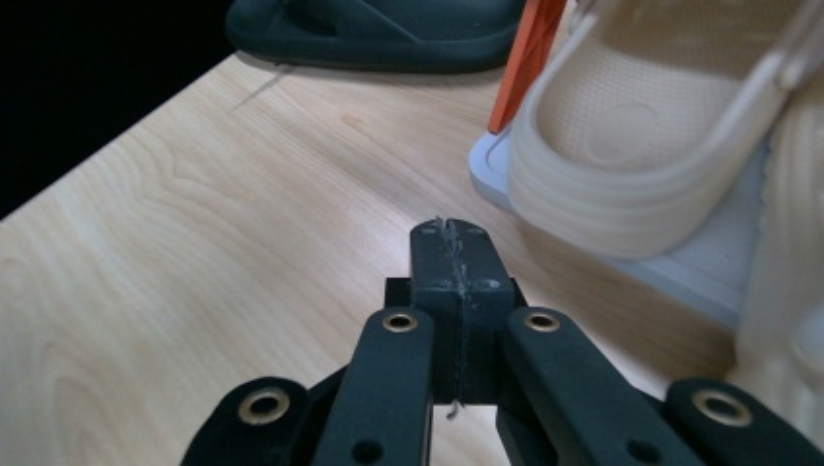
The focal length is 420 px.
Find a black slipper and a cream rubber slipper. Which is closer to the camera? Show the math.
Black slipper: pixel (405, 35), depth ~ 27.6 cm
Cream rubber slipper: pixel (659, 92), depth ~ 18.6 cm
Depths: 18.6 < 27.6
Closer: cream rubber slipper
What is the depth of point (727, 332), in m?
0.165
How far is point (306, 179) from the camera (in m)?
0.266
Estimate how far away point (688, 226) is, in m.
0.157
